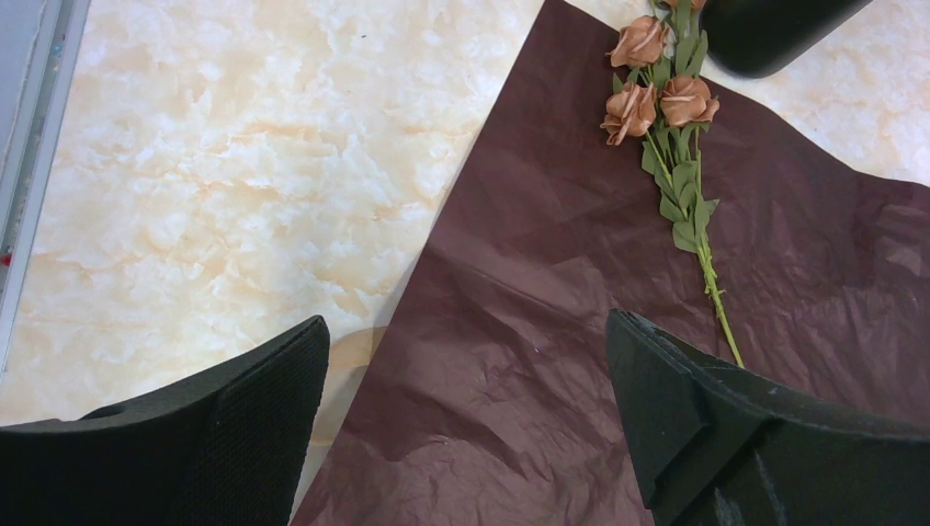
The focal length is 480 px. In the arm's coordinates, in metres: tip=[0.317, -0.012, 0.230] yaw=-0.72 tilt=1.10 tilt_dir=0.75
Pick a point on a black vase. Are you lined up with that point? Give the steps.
Black vase: at (763, 32)
Spot straight below the gripper: (418, 348)
Gap right in the picture ≈ 0.282 m
Gap up in the picture ≈ 0.267 m
Picture right, in the arm's axes = (cos(yaw), sin(yaw)) = (cos(-0.72), sin(-0.72)) = (0.752, -0.659)
Picture up, in the arm's axes = (-sin(yaw), cos(yaw)) = (0.659, 0.752)
Move = gap right · picture right + gap up · picture up = 0.282 · (0.752, -0.659) + 0.267 · (0.659, 0.752) = (0.388, 0.015) m
Target = tip + move = (0.317, -0.012) + (0.388, 0.015) = (0.705, 0.003) m
Distance to move = √(0.388² + 0.015²) = 0.388 m
Lined up (within 0.02 m)? 0.388 ≥ 0.02, so no
